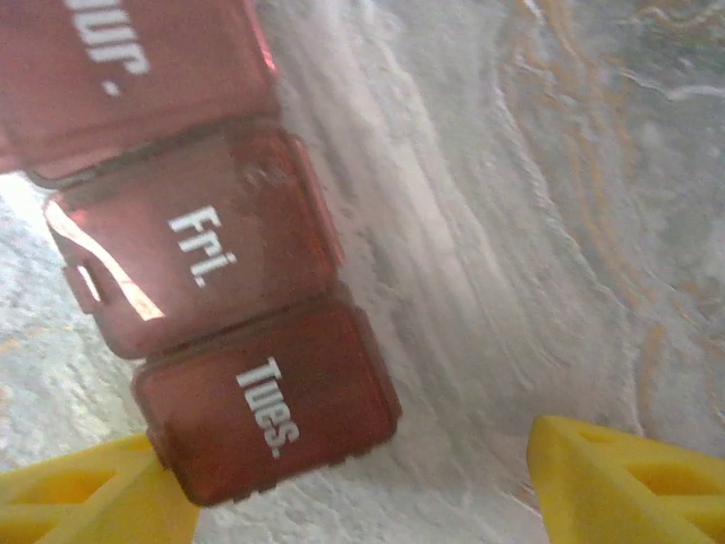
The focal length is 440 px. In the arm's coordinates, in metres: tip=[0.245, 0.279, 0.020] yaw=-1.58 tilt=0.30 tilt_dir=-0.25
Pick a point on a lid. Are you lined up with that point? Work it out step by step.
Lid: at (104, 78)
Spot straight below the gripper: (366, 426)
Offset right in the picture ≈ -0.036 m
Offset up in the picture ≈ 0.067 m
Picture right, in the arm's axes = (cos(yaw), sin(yaw)) = (cos(-1.58), sin(-1.58)) = (-0.009, -1.000)
Picture up, in the arm's axes = (-sin(yaw), cos(yaw)) = (1.000, -0.009)
Move = offset right * picture right + offset up * picture up = -0.036 * (-0.009, -1.000) + 0.067 * (1.000, -0.009) = (0.067, 0.035) m
Goal = tip + move = (0.245, 0.279) + (0.067, 0.035) = (0.312, 0.314) m
Length of the move = sqrt(0.067^2 + 0.035^2) = 0.076 m
Lined up (within 0.02 m)? 0.076 >= 0.02, so no
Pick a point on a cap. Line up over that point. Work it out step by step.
Cap: at (205, 237)
Spot straight below the gripper: (366, 426)
Offset right in the picture ≈ -0.025 m
Offset up in the picture ≈ 0.045 m
Picture right, in the arm's axes = (cos(yaw), sin(yaw)) = (cos(-1.58), sin(-1.58)) = (-0.009, -1.000)
Picture up, in the arm's axes = (-sin(yaw), cos(yaw)) = (1.000, -0.009)
Move = offset right * picture right + offset up * picture up = -0.025 * (-0.009, -1.000) + 0.045 * (1.000, -0.009) = (0.045, 0.025) m
Goal = tip + move = (0.245, 0.279) + (0.045, 0.025) = (0.290, 0.304) m
Length of the move = sqrt(0.045^2 + 0.025^2) = 0.051 m
Lined up before moving (within 0.02 m)? 0.051 >= 0.02, so no
